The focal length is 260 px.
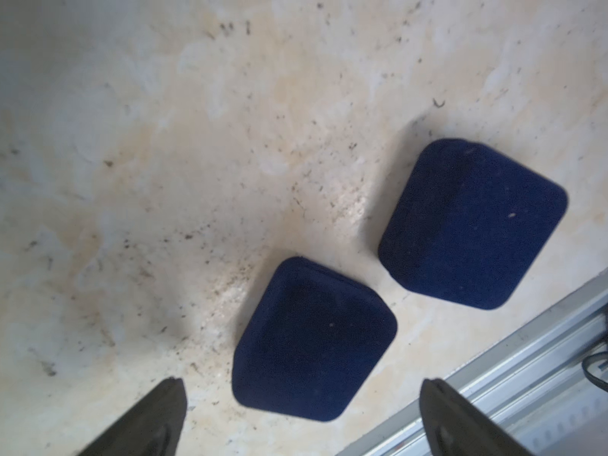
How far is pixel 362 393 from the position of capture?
0.463ft

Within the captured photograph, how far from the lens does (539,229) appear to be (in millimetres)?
95

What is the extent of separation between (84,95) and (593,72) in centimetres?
18.0

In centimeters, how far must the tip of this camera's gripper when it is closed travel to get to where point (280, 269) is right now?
4.1

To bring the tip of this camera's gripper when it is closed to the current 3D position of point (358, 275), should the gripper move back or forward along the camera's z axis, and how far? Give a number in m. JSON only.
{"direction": "forward", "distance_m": 0.021}

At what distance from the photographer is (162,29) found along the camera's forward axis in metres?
0.071

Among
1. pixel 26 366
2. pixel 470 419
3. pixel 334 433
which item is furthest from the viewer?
pixel 334 433

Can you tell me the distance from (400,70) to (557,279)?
0.145 m

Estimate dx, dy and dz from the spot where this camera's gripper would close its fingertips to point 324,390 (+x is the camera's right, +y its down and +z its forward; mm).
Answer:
(12, 5, 6)

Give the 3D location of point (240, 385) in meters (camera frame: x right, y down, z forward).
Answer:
(-0.024, 0.056, 0.093)

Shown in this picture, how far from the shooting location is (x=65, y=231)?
0.080 meters

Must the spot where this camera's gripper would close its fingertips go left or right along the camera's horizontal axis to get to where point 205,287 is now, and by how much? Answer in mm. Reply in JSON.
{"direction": "left", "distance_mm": 35}

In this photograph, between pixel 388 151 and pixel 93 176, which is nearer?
pixel 93 176

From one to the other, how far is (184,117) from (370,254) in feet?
0.278

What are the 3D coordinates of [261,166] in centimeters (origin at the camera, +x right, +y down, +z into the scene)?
(-1.5, -2.0, 8.9)

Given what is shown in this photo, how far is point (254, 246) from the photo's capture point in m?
0.098

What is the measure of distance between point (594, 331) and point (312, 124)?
226 millimetres

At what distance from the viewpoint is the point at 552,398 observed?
0.185m

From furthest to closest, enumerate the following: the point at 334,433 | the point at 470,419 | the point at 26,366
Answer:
the point at 334,433, the point at 26,366, the point at 470,419

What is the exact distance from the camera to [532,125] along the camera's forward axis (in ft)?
0.359

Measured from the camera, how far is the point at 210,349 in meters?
0.108

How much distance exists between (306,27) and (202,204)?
6.1cm

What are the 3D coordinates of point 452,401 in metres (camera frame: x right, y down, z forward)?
(0.045, 0.049, 0.076)

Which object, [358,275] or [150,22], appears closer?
[150,22]

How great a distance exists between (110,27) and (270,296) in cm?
8.7

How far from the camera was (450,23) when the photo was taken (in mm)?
89

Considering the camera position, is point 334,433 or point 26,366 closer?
point 26,366
